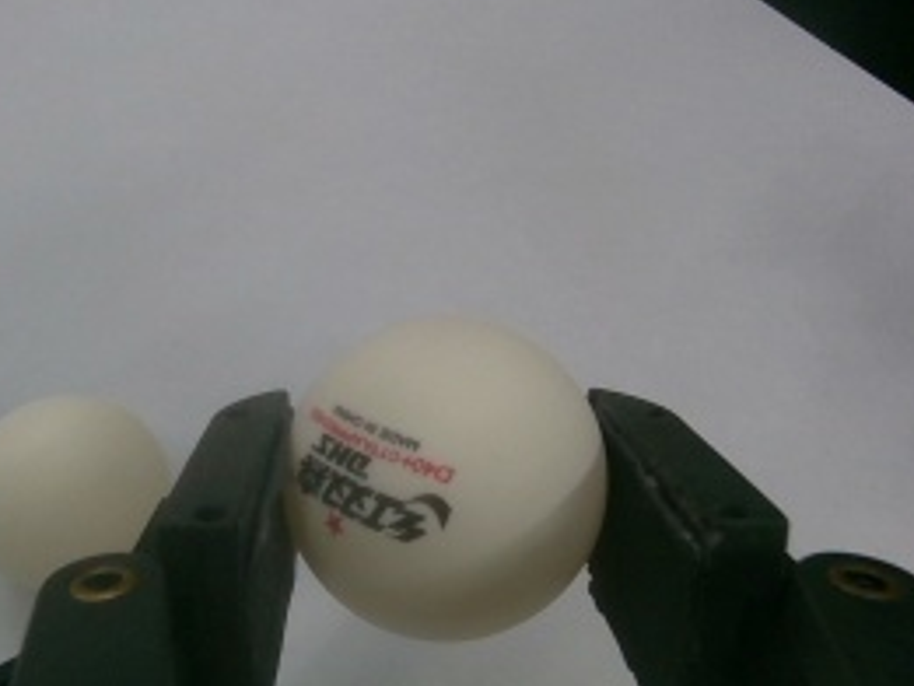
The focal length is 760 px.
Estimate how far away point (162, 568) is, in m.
0.071
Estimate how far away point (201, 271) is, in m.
0.220
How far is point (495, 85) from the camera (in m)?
0.310
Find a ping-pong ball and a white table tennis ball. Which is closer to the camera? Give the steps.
Ping-pong ball: pixel (449, 456), depth ≈ 6.8 cm
White table tennis ball: pixel (68, 467), depth ≈ 14.2 cm
Comparison: 6.8 < 14.2
Closer: ping-pong ball
